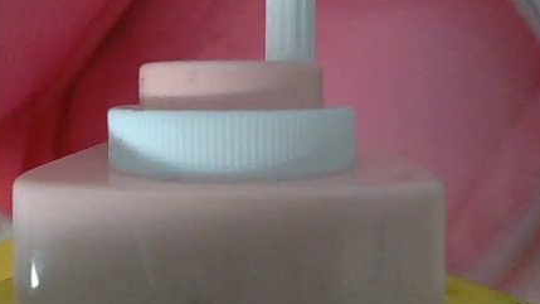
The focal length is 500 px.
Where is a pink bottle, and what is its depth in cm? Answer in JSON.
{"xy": [217, 255], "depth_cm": 5.2}
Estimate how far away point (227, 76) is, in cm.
7.0
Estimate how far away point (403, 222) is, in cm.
5.5
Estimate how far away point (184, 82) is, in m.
0.07
